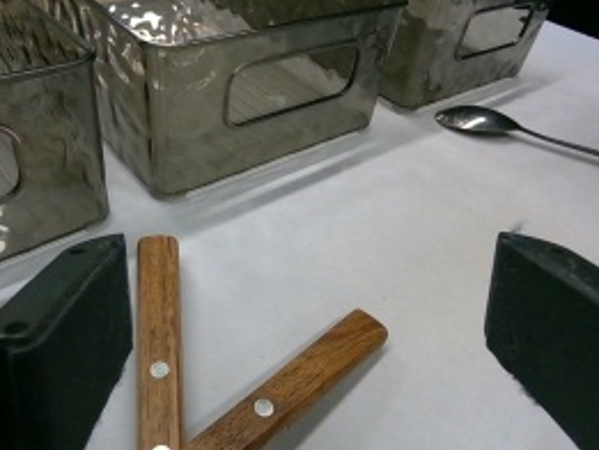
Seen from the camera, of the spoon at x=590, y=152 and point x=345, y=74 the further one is the spoon at x=590, y=152.
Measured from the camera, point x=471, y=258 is 23.7 cm away.
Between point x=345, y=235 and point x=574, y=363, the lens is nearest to point x=574, y=363.
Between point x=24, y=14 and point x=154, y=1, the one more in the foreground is point x=24, y=14.
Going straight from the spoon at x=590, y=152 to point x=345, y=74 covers 17.1 cm.
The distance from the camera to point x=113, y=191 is 23.4 cm.
